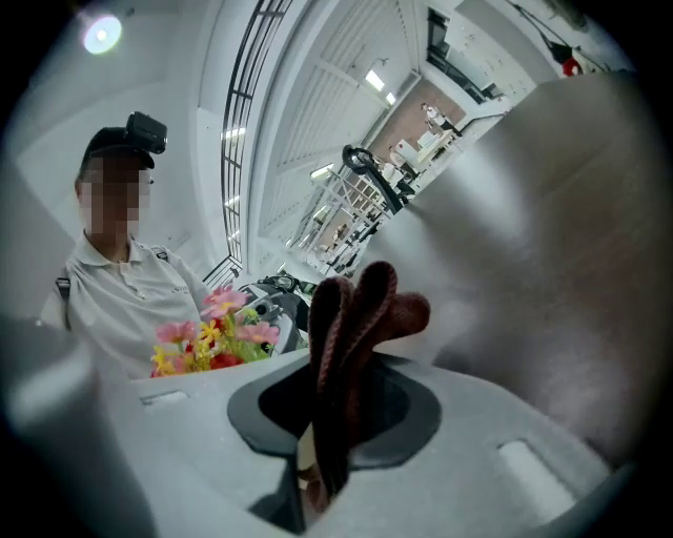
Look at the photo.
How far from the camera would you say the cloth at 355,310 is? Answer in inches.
about 3.0in
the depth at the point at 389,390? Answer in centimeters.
about 7.0cm
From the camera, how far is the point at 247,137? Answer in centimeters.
about 184.6cm
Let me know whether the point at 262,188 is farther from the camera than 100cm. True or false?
true
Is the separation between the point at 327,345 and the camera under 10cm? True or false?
true
